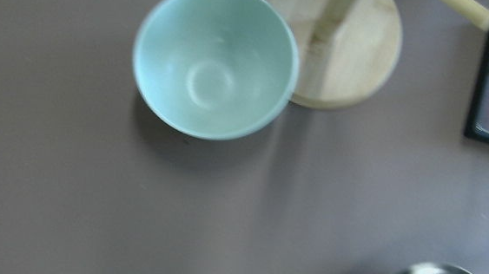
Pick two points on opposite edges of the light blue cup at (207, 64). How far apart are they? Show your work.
Real size ≈ 13.5 cm
Opposite edges: (133, 64), (297, 64)
Apparent size = 297 - 133 = 164 px
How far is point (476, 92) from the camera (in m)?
0.398
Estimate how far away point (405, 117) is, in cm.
39.6
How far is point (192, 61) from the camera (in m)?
0.380
